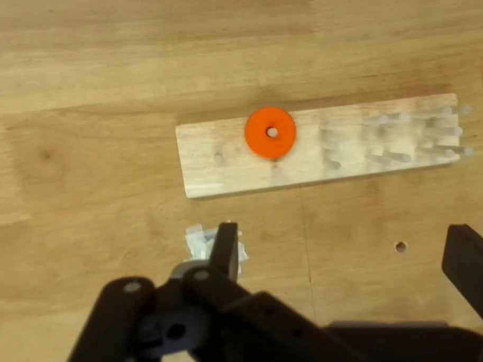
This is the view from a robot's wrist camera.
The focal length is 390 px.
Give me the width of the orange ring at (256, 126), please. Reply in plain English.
To fit around the orange ring at (256, 126), the fingers should spread 1.4 inches.
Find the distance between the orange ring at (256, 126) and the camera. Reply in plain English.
Looking through the camera, the orange ring at (256, 126) is about 10.9 inches away.
